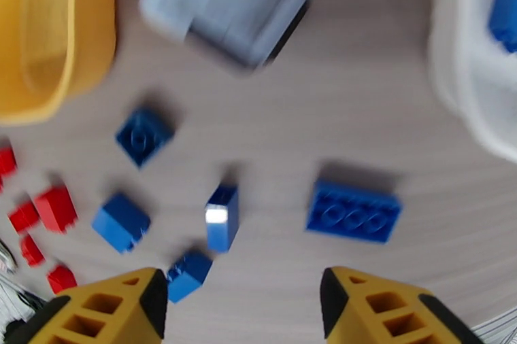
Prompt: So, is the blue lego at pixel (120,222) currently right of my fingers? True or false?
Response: False

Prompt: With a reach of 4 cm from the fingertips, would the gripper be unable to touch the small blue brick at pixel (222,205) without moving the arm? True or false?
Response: True

